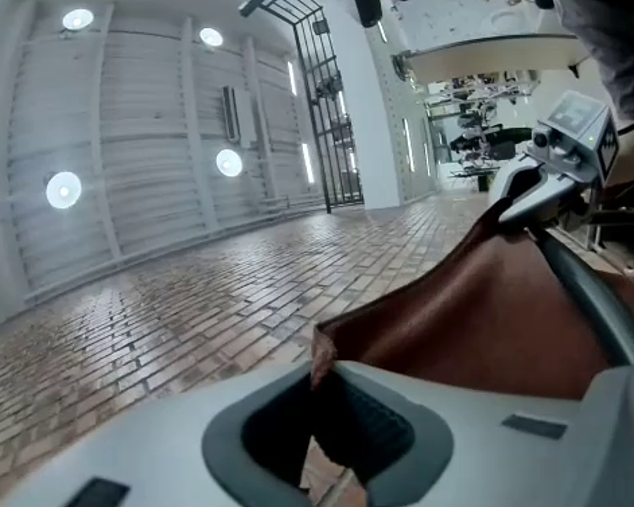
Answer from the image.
What's the distance from my viewpoint to the surface at (x=217, y=249)? No need to be exact. Say it as you would aloud. Two hundred eleven centimetres.
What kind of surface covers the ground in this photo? The ground is paved with brick-shaped tiles in brownish tones.
between the rail near (x=322, y=94) and the surface at (x=288, y=242) which is further from camera The rail near (x=322, y=94).
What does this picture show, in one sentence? It shows a close-up, wide-angle view of a gripper and a brown sheet of material inside a bright, workshop-like room.
In this picture, how far from the camera is the surface at (x=432, y=119)? No need to be exact. Say it as you would aloud. Five hundred eighty-three centimetres.
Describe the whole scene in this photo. The photo shows a large indoor space through a wide, distorted, tilted view, with a pale panelled expanse dotted with round lights and a dark metal grid beside a white column. In the foreground, pale and grey gripper parts are near a piece of reddish-brown, leather-like material. Further back on the right there is a cluttered area with a pale tabletop and assorted equipment.
